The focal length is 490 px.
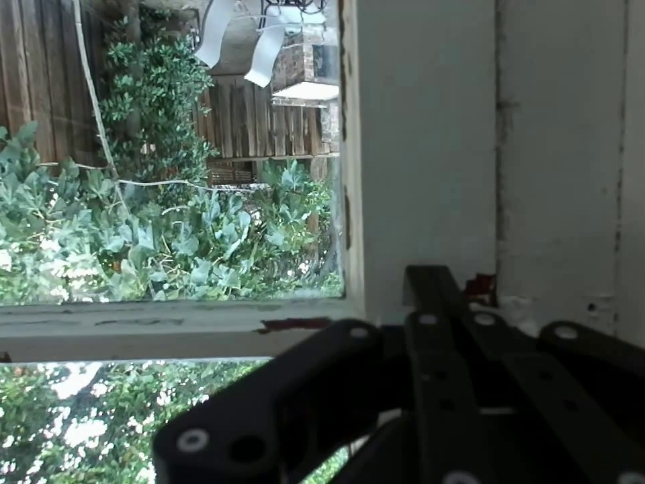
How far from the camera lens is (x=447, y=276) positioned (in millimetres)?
154

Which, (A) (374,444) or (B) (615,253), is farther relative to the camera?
(B) (615,253)

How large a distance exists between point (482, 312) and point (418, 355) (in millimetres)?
34

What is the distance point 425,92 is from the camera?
160 millimetres

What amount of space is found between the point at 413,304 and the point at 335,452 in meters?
0.050

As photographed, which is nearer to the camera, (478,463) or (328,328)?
(478,463)

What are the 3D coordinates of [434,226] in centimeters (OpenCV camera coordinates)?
(3.8, -0.5, 16.6)

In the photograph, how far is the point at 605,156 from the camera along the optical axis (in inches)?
6.57

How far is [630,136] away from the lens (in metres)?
0.162

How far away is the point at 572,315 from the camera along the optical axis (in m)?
0.176

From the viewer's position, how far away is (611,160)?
0.167m

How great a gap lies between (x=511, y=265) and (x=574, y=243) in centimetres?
2.3

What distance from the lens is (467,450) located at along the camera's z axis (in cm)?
7.4

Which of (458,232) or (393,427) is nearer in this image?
(393,427)

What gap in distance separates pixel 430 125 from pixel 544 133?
0.040 m

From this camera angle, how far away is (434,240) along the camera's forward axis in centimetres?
16.6

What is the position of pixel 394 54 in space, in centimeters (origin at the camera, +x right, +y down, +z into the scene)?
(2.3, -6.0, 15.8)

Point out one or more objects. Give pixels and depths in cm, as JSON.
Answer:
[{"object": "stile", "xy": [426, 148], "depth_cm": 16.2}]
